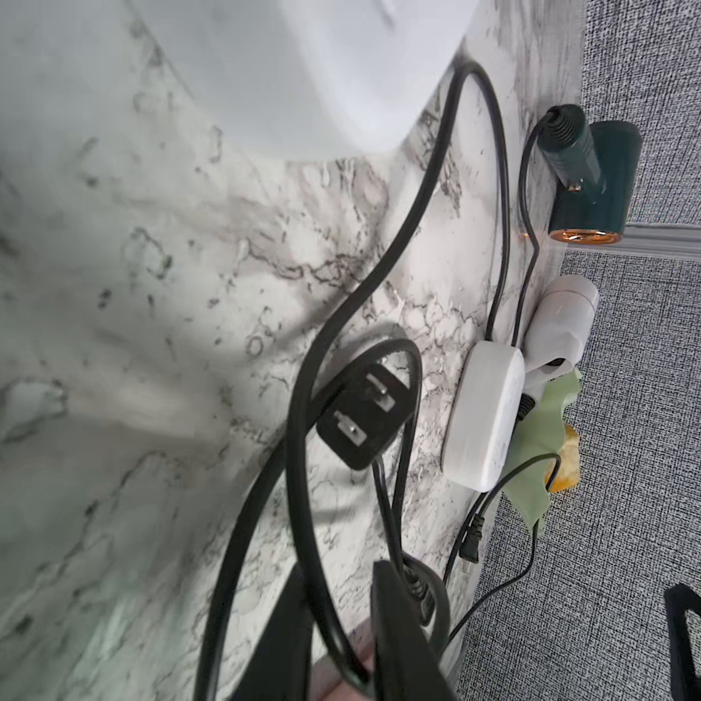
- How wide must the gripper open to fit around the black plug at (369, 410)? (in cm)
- 2.0 cm
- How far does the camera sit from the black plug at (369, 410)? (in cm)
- 11.3 cm
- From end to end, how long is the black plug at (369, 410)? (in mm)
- 27 mm
